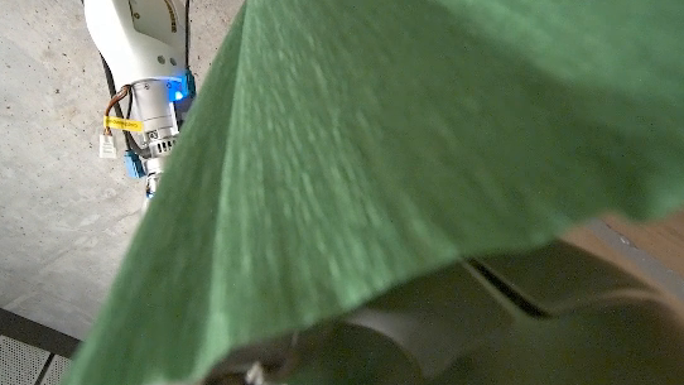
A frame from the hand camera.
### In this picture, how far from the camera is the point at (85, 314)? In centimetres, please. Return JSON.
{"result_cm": 106.7}

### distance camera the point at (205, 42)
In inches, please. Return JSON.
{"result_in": 28.1}

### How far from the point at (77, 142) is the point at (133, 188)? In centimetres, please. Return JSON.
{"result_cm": 18.2}

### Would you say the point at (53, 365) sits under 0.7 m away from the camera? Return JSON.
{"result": false}

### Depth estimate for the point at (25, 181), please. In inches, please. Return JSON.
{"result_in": 29.5}

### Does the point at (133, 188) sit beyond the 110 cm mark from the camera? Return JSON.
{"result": false}

